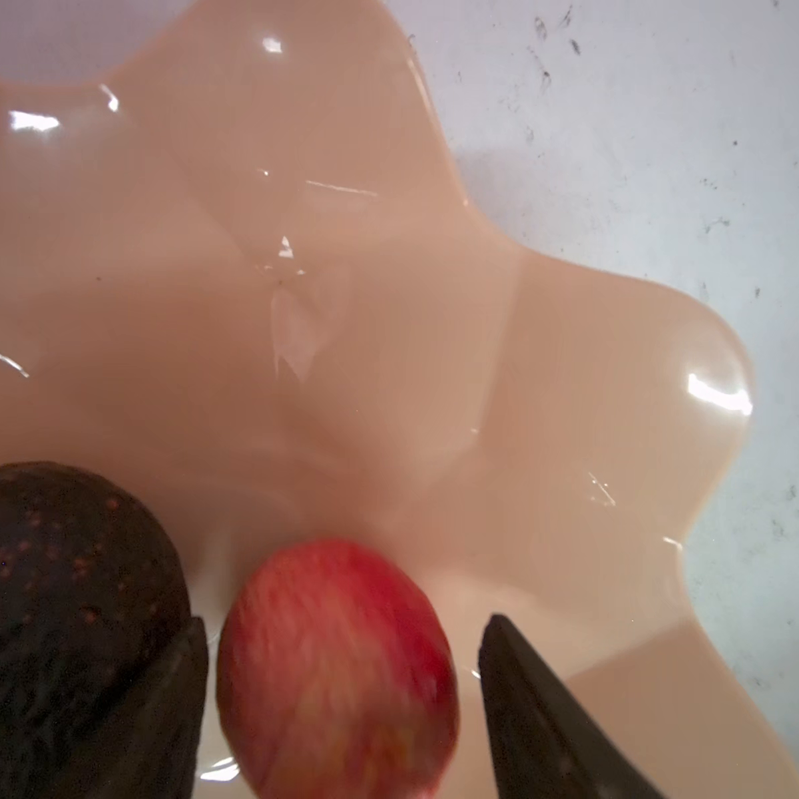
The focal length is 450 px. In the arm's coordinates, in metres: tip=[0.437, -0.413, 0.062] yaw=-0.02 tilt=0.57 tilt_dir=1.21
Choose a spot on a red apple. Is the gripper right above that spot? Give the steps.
Red apple: pixel (334, 656)
Going straight down, the gripper lands at: (336, 651)
Gap right in the picture ≈ -0.001 m
Gap up in the picture ≈ 0.002 m
Picture right, in the arm's axes = (cos(yaw), sin(yaw)) = (cos(-0.02), sin(-0.02)) = (1.000, -0.020)
Picture up, in the arm's axes = (-sin(yaw), cos(yaw)) = (0.020, 1.000)
Move = gap right × picture right + gap up × picture up = -0.001 × (1.000, -0.020) + 0.002 × (0.020, 1.000) = (-0.001, 0.002) m
New position = tip + move = (0.437, -0.413) + (-0.001, 0.002) = (0.436, -0.411) m
Length of the move = √((-0.001)² + 0.002²) = 0.002 m
Lined up (within 0.02 m)? 0.002 < 0.02, so yes
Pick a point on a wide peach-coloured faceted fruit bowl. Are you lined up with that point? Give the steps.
Wide peach-coloured faceted fruit bowl: pixel (534, 409)
Going straight down, the gripper lands at: (336, 651)
Gap right in the picture ≈ 0.050 m
Gap up in the picture ≈ 0.048 m
Picture right, in the arm's axes = (cos(yaw), sin(yaw)) = (cos(-0.02), sin(-0.02)) = (1.000, -0.020)
Picture up, in the arm's axes = (-sin(yaw), cos(yaw)) = (0.020, 1.000)
Move = gap right × picture right + gap up × picture up = 0.050 × (1.000, -0.020) + 0.048 × (0.020, 1.000) = (0.051, 0.047) m
New position = tip + move = (0.437, -0.413) + (0.051, 0.047) = (0.488, -0.366) m
Length of the move = √(0.051² + 0.047²) = 0.069 m
Lined up (within 0.02 m)? 0.069 ≥ 0.02, so no
